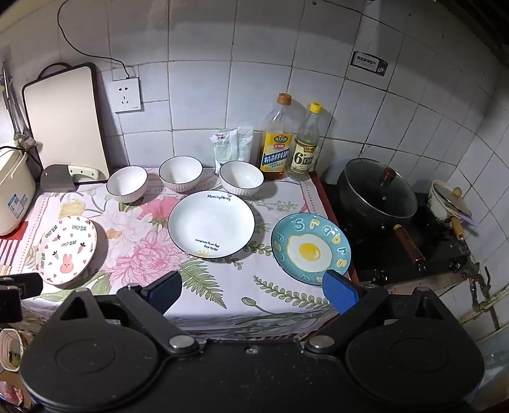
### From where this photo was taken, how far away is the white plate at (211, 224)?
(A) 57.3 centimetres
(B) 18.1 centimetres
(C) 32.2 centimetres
(A) 57.3 centimetres

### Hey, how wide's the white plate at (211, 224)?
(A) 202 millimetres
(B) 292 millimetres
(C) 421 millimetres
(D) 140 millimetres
(A) 202 millimetres

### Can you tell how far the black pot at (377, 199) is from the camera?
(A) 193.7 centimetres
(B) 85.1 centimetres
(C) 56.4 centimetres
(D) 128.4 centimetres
(C) 56.4 centimetres

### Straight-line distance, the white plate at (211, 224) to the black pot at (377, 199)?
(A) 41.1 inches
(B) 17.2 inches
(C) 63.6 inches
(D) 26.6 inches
(B) 17.2 inches

